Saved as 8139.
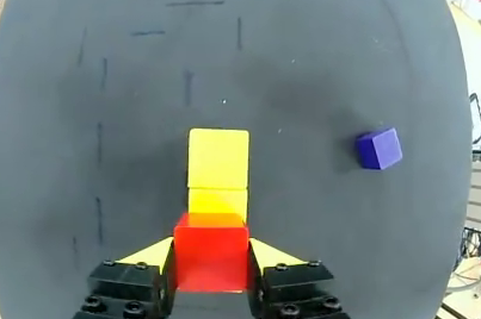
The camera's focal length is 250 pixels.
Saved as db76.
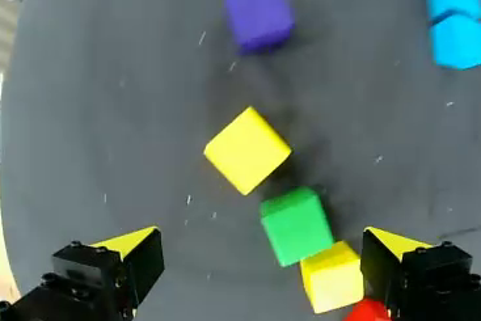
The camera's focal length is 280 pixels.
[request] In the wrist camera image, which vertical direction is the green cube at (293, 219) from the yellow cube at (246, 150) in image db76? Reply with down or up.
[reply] down
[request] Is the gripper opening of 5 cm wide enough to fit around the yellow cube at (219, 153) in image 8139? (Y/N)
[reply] Y
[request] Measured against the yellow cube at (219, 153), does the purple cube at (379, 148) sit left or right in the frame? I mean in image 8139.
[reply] right
